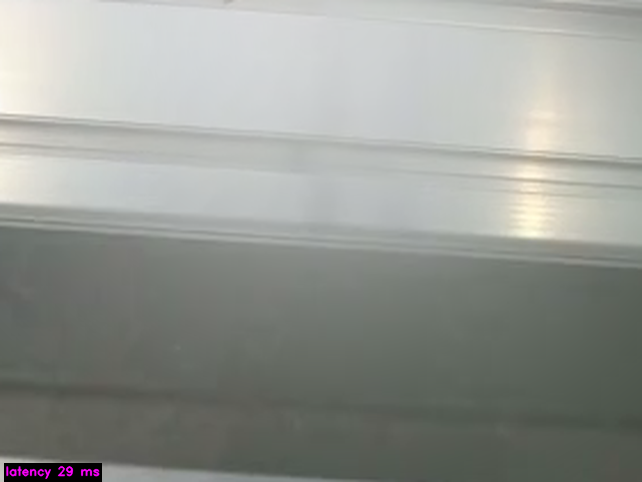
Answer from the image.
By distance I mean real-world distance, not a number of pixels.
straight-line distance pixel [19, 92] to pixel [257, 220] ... 6.7 centimetres.
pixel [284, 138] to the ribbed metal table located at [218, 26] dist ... 3.3 centimetres.
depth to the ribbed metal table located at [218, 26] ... 22.6 centimetres.
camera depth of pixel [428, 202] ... 23.4 centimetres.
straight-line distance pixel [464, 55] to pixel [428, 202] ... 3.8 centimetres.
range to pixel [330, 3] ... 23.1 centimetres.
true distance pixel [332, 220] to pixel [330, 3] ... 5.5 centimetres.
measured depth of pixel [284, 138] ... 22.8 centimetres.
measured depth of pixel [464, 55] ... 23.5 centimetres.
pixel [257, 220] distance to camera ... 22.7 centimetres.
